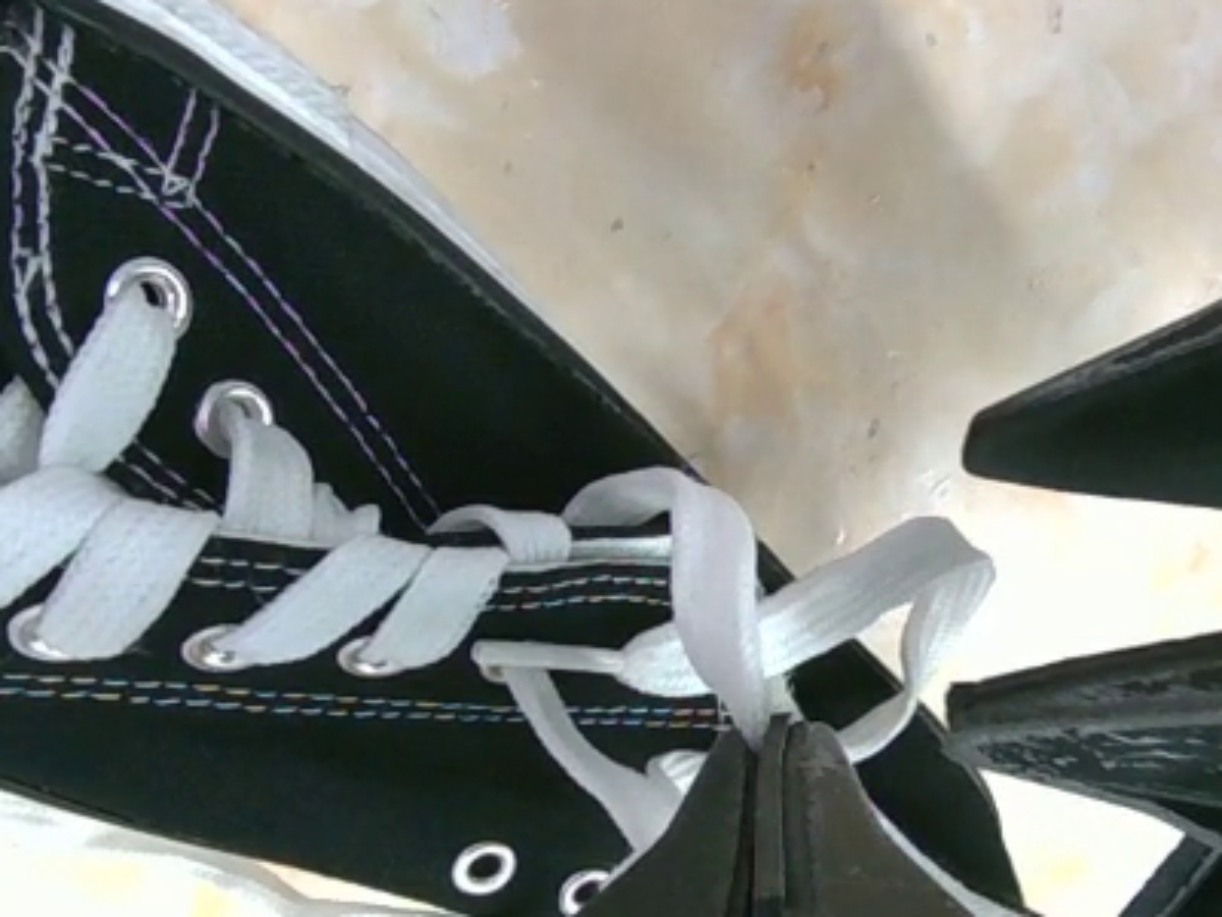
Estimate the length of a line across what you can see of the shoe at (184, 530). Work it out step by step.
Real span: about 8.8 cm
Edges: (85, 810), (337, 101)
Span in pixels = sqrt((337 - 85)^2 + (810 - 101)^2) = 752 px
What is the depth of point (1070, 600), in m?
0.275
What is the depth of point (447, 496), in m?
0.170
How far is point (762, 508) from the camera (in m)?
0.228
